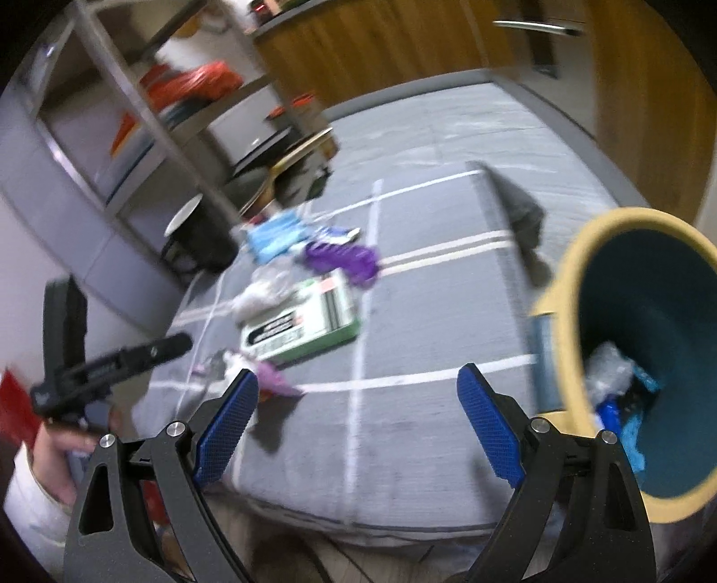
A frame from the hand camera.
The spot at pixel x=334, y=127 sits 1340 mm from the camera.
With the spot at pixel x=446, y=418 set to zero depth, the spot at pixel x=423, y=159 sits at 627 mm.
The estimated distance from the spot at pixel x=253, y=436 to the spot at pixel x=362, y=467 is 112 mm.
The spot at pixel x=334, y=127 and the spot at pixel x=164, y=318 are 1295 mm apart.
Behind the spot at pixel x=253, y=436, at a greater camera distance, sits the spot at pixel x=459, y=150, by 535 mm.
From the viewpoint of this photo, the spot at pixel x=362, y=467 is 171 mm away.
